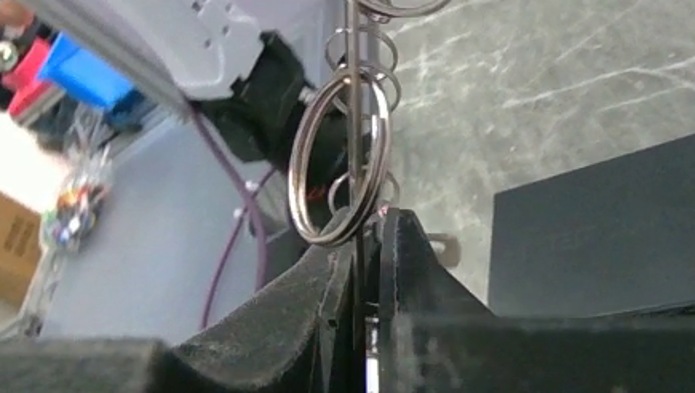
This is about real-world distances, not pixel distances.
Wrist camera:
A straight line from pixel [430, 18] to pixel [639, 256] would be 382 mm long.
Measured point to point, pixel [478, 182] and pixel [647, 131] are 128 mm apart.
Of pixel [318, 258] and pixel [430, 18], the camera is farther from pixel [430, 18].
Seen from the camera, pixel [478, 182] lies at a depth of 503 mm.
Measured from the camera, the farther of pixel [639, 256] and pixel [647, 131] is pixel [647, 131].
Looking through the camera, pixel [347, 259] is about 110 mm away.
